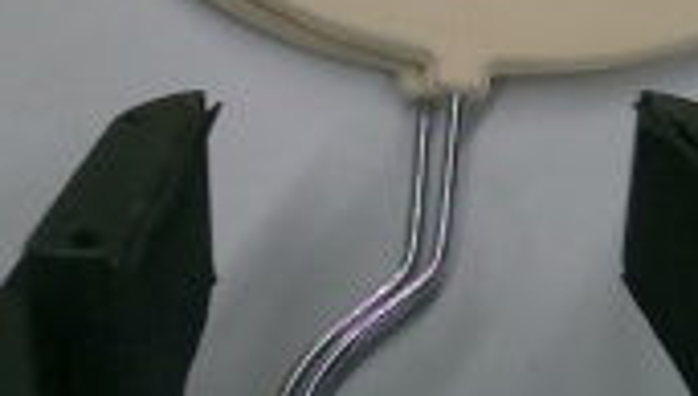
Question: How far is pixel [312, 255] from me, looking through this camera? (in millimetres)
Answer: 130mm.

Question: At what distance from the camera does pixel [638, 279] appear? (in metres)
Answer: 0.106m.

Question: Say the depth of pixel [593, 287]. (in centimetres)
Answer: 13.0cm.

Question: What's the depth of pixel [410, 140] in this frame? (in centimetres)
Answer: 13.7cm.

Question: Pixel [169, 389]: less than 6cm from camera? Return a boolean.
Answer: False

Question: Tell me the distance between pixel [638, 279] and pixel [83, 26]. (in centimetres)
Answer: 9.4cm.

